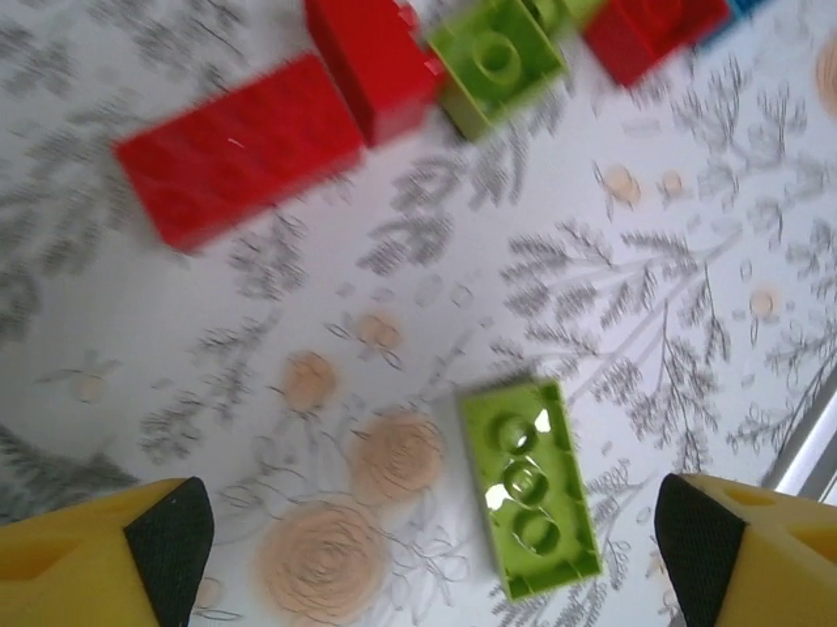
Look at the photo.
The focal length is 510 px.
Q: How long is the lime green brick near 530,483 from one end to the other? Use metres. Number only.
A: 0.06
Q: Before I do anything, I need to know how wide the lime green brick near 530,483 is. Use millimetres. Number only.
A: 31
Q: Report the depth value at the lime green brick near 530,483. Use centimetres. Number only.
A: 16
